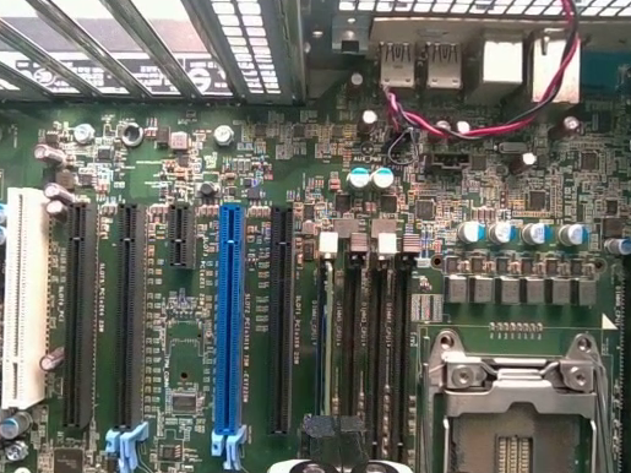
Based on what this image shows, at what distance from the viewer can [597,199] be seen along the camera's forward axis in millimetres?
198

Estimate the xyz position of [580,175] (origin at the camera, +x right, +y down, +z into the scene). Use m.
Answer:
(0.109, -0.025, 0.199)

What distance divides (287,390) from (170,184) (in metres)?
0.096

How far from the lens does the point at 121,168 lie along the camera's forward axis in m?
0.200

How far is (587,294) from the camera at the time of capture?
0.192 m

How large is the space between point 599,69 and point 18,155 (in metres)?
0.239

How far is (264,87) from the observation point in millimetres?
182

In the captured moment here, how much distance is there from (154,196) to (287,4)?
0.354ft

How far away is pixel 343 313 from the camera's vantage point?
0.196 metres

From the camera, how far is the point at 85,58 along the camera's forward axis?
6.35 inches

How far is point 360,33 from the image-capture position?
173 millimetres

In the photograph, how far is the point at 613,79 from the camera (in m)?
0.196

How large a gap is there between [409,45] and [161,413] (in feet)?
0.577

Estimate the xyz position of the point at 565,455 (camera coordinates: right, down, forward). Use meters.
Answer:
(0.101, 0.088, 0.192)

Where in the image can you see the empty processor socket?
(517,429)
